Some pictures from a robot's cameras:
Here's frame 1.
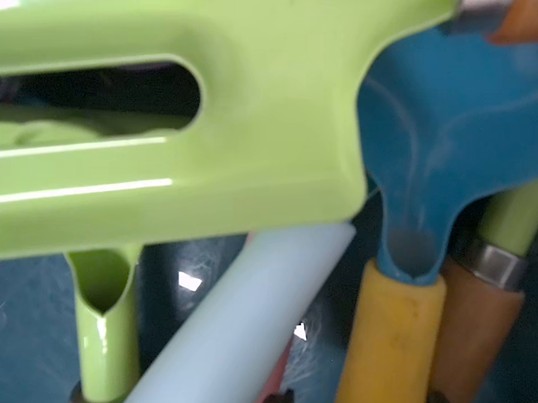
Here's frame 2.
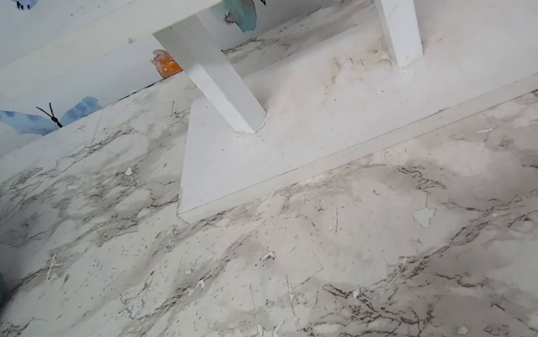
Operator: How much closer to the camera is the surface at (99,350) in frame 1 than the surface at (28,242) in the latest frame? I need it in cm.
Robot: 35.5
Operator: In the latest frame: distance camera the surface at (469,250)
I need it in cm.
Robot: 19.8
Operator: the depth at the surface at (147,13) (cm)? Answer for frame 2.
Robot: 21.0
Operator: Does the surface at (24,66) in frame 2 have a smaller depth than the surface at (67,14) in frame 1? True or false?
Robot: False
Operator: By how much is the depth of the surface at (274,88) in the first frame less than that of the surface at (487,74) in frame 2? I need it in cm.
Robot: 18.5
